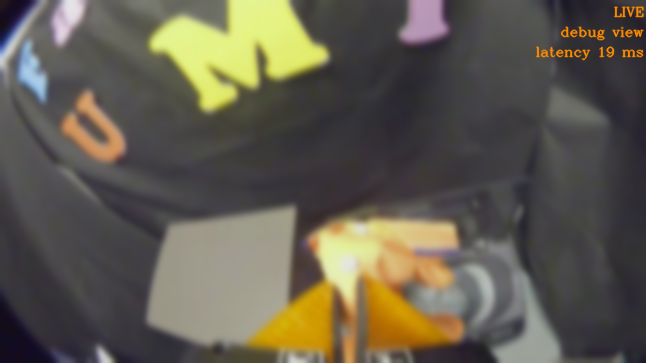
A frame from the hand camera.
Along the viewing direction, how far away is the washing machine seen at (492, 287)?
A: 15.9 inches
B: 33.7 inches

A

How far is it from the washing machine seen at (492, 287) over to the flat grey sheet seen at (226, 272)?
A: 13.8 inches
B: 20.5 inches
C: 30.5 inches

B

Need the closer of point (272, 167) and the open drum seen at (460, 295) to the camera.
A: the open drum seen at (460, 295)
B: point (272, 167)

A

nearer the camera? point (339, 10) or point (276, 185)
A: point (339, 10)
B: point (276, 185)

A

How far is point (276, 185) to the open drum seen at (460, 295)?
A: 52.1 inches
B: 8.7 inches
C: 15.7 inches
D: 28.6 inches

D

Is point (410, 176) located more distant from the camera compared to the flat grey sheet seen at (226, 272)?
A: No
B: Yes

B

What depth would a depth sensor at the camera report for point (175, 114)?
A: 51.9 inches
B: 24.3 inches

B

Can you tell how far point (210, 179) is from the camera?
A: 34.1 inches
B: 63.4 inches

A

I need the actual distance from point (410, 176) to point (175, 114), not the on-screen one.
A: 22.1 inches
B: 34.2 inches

B

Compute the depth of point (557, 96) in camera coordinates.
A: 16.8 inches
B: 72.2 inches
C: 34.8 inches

A

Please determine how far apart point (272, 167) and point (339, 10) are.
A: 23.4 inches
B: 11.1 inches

A

